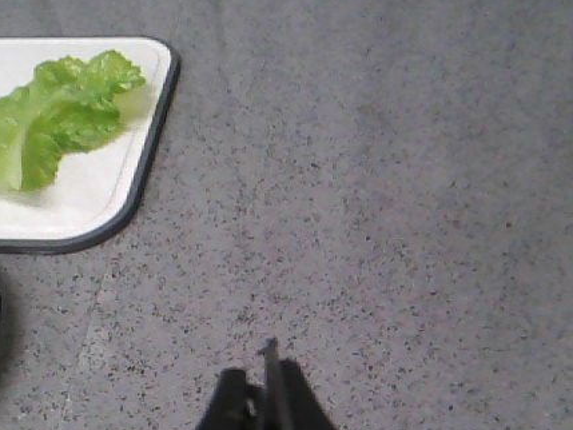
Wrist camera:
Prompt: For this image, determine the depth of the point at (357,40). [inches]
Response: 22.1 in

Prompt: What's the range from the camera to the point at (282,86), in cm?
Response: 51.5 cm

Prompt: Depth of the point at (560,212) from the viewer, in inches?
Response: 16.0 in

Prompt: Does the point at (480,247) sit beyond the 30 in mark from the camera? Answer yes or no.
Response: no

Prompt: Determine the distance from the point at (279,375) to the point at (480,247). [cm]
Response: 30.3 cm

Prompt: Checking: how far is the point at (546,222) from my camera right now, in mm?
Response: 402 mm

